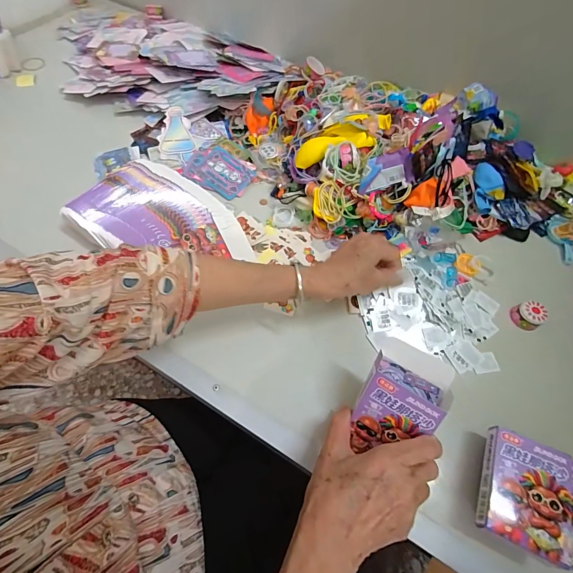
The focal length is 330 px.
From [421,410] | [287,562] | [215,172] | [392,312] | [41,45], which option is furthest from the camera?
[41,45]

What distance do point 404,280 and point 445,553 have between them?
0.906 feet

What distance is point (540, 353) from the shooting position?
0.411 meters

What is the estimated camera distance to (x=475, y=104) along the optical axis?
49.0cm

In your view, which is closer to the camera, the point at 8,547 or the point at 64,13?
the point at 8,547

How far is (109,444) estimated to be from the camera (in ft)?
1.136

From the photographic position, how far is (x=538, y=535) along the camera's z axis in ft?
0.909

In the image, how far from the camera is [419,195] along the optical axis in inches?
17.30

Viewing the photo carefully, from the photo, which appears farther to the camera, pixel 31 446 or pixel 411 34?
pixel 411 34

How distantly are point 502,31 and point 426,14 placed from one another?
0.136 meters

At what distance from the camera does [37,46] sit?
0.687 meters

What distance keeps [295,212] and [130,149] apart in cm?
30.2

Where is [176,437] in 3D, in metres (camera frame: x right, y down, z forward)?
(-0.141, 0.192, 0.420)

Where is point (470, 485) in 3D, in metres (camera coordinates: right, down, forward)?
(0.187, 0.202, 0.335)

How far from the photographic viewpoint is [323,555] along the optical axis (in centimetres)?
23.7

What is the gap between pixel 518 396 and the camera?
0.382 metres

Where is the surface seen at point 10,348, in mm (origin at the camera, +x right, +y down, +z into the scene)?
(-176, 40, 210)

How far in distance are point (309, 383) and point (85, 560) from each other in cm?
24.0

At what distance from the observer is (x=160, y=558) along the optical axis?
0.304 meters

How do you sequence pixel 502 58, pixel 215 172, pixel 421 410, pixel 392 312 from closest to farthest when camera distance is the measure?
1. pixel 421 410
2. pixel 392 312
3. pixel 215 172
4. pixel 502 58

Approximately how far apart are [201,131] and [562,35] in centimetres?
60.7

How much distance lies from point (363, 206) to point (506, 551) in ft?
1.325

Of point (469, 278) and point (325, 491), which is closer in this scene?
point (325, 491)
